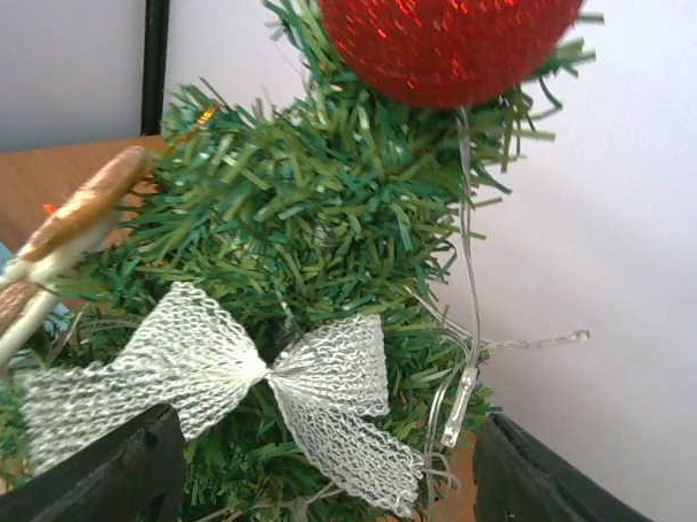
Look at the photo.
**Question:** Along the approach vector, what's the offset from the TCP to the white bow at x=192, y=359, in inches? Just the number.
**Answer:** 1.4

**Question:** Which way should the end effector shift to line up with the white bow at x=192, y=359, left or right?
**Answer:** left

